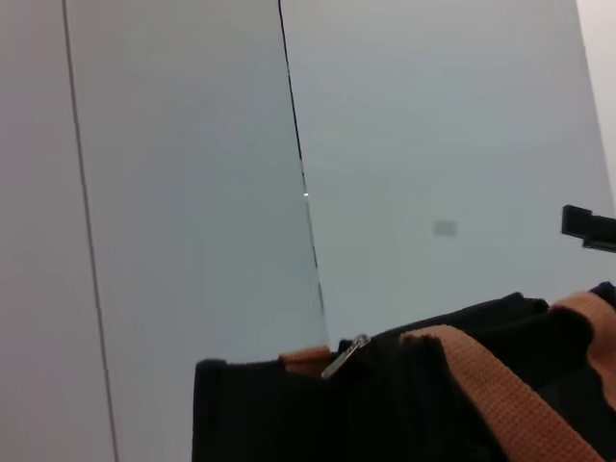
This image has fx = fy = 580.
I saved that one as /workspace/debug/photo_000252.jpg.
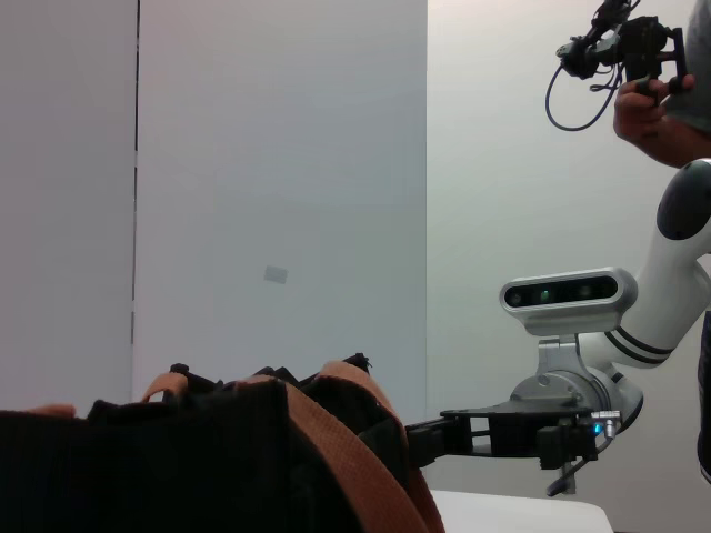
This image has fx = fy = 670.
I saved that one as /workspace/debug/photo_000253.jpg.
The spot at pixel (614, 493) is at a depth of 1702mm.
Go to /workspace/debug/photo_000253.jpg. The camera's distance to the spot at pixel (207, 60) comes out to 861mm.
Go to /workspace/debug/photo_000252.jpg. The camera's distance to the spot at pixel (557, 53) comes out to 687mm.
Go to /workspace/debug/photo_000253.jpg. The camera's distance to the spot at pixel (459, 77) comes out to 2120mm.
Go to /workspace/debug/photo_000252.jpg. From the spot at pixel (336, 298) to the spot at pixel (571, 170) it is 327mm.
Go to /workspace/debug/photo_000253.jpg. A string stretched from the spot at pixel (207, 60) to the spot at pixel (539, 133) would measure 1437mm.
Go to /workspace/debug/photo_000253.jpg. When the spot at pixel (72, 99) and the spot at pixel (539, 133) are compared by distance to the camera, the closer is the spot at pixel (72, 99).
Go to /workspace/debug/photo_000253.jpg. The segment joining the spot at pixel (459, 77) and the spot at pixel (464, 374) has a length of 923mm.
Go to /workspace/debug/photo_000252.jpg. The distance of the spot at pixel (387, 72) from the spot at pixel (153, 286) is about 400mm.
